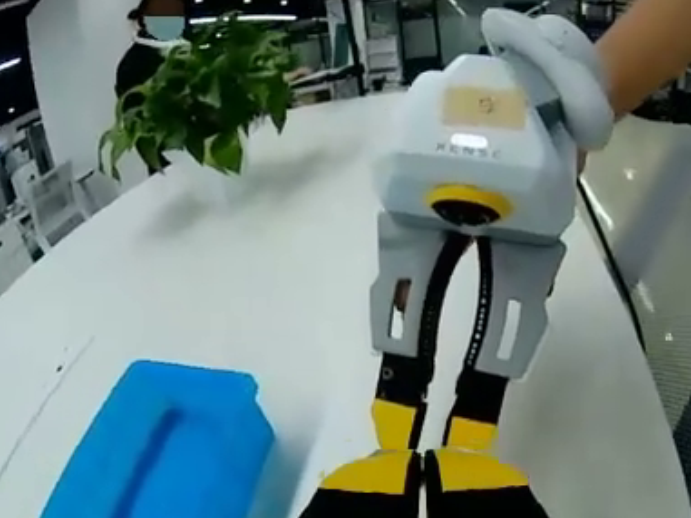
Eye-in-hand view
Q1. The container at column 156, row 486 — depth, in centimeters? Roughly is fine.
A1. approx. 21 cm

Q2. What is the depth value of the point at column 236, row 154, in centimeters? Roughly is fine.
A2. approx. 62 cm

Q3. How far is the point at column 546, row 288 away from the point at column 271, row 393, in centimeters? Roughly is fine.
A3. approx. 22 cm

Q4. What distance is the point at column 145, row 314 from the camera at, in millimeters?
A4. approx. 423 mm

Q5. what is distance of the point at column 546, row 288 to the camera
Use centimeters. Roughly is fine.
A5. approx. 15 cm

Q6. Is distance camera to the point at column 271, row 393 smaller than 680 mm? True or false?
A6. true

